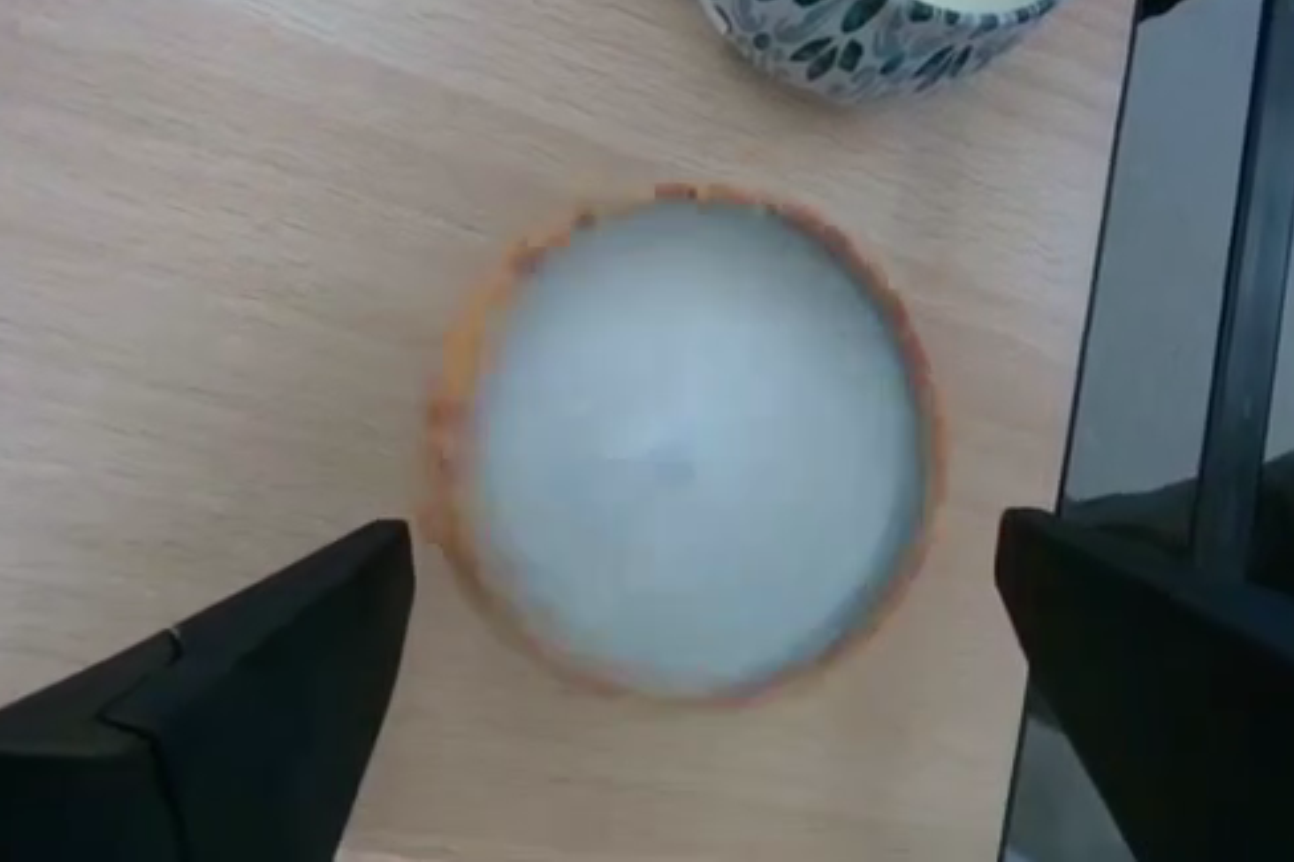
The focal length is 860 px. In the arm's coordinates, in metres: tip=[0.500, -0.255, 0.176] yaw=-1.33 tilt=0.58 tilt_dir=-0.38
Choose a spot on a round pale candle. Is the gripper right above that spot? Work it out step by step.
Round pale candle: at (677, 449)
Going straight down, the gripper lands at: (641, 536)
Error right in the picture ~ 0.005 m
Error up in the picture ~ 0.013 m
Picture right, in the arm's axes = (cos(yaw), sin(yaw)) = (cos(-1.33), sin(-1.33)) = (0.238, -0.971)
Picture up, in the arm's axes = (-sin(yaw), cos(yaw)) = (0.971, 0.238)
Move = error right * picture right + error up * picture up = 0.005 * (0.238, -0.971) + 0.013 * (0.971, 0.238) = (0.014, -0.002) m
New position = tip + move = (0.500, -0.255) + (0.014, -0.002) = (0.514, -0.257) m
Distance to move = sqrt(0.014**2 + (-0.002)**2) = 0.014 m
Lined up (within 0.02 m)? 0.014 < 0.02, so yes
